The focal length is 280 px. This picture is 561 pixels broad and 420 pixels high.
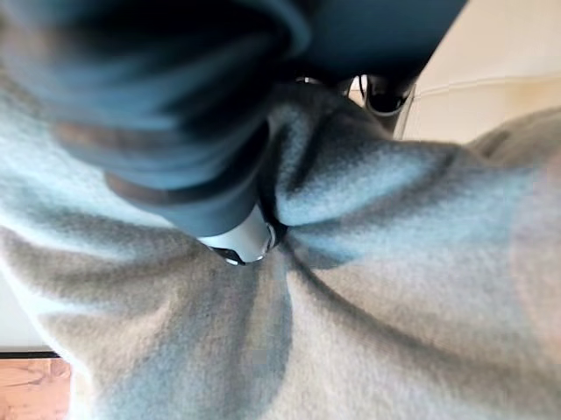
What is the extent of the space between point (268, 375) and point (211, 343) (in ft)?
0.08

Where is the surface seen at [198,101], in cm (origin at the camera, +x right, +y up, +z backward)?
(-1.3, 2.4, -5.4)

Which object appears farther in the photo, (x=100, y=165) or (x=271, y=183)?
(x=271, y=183)

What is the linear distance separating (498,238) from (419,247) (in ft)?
0.07

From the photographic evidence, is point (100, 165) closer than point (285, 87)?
Yes

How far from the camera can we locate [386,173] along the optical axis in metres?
0.09

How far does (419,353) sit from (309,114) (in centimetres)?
8.5

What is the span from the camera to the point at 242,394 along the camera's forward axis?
3.98 inches

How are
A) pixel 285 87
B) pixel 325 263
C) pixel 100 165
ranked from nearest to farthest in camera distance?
pixel 100 165, pixel 285 87, pixel 325 263

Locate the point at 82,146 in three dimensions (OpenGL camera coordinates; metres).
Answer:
(-0.040, 0.017, -0.060)

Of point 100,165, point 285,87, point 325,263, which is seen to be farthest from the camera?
point 325,263

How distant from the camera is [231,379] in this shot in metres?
0.10

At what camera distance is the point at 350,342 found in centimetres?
9.4

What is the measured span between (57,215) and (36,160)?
2.0cm

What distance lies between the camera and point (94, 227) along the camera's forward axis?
9.2cm

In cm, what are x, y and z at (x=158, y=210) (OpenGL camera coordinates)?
(-2.9, 0.3, -7.3)

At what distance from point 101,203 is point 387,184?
92 millimetres

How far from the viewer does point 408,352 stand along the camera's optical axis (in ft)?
0.29

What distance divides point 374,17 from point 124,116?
0.06 meters

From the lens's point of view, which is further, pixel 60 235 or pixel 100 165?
pixel 60 235

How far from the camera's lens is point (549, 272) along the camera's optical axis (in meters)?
0.08

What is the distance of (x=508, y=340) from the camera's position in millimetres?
84

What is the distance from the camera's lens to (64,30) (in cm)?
4.2
